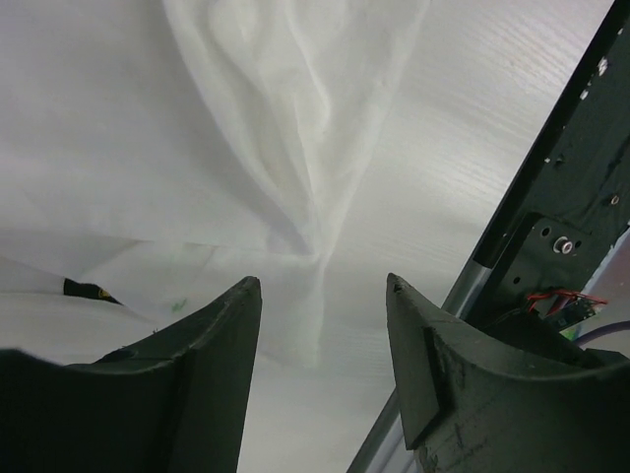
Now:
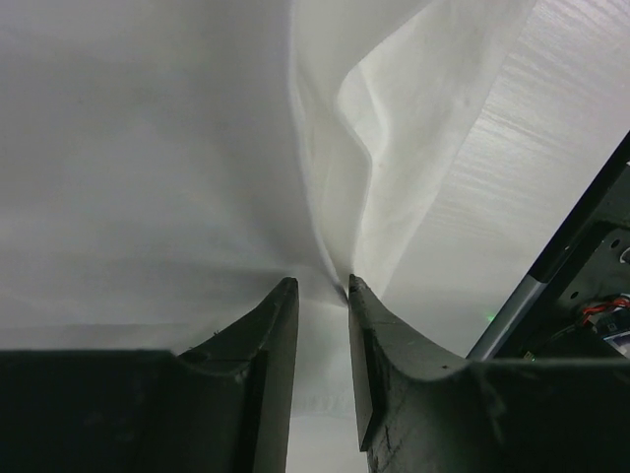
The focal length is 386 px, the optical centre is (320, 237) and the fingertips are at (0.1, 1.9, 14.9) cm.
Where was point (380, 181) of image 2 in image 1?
[325, 145]
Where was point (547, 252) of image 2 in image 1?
[488, 238]
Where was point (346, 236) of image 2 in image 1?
[297, 194]
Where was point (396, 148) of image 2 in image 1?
[335, 117]
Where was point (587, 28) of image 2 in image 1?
[484, 43]
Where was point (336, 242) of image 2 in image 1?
[286, 198]
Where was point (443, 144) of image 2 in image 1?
[371, 114]
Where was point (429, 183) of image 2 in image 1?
[364, 146]
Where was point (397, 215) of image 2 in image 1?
[340, 173]
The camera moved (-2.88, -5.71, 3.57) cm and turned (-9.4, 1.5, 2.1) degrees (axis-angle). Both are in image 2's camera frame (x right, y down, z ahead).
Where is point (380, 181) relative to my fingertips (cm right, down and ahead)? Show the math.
Match in image 1: (325, 145)
Lens distortion: small
Corrected for the turn = (325, 145) rotated by (9.4, -1.5, -2.1) degrees = (310, 75)
Parallax in y = 75 − 181 = -106 px
Pixels from centre = 75 − 237 = -162 px
Depth = (focal length × move down − pixels from centre × move ahead) ÷ parallax = (386 × (-5.71) − (-162) × 3.57) ÷ (-106) = (-2204.06 − (-578.34)) ÷ (-106) = -1625.72 ÷ (-106) = 15.3 cm
Right of the camera = (x − centre x) × depth ÷ focal length = (380 − 320) × 15.3 ÷ 386 = 2.4 cm
Down from the camera = (y − centre y) × depth ÷ focal length = (181 − 237) × 15.3 ÷ 386 = -2.2 cm
Offset = (right, down, depth) − fingertips = (2.4, -2.2, 15.3) − (0.1, 1.9, 14.9) = (2.3, -4.1, 0.4) cm
Is that point where the fingertips would close? no
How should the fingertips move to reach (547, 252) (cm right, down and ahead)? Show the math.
Match in image 1: (488, 238)
Lens distortion: small
Corrected for the turn = (488, 238) rotated by (9.4, -1.5, -2.1) degrees = (477, 168)
Parallax in y = 168 − 252 = -84 px
Pixels from centre = 168 − 237 = -69 px
Depth = (focal length × move down − pixels from centre × move ahead) ÷ parallax = (386 × (-5.71) − (-69) × 3.57) ÷ (-84) = (-2204.06 − (-246.33)) ÷ (-84) = -1957.73 ÷ (-84) = 23.3 cm
Right of the camera ≈ 14.0 cm
Down from the camera ≈ 0.9 cm
Offset = (right, down, depth) − fingertips = (14.0, 0.9, 23.3) − (0.1, 1.9, 14.9) = (13.9, -1.0, 8.4) cm
Is that point where the fingertips would close? no
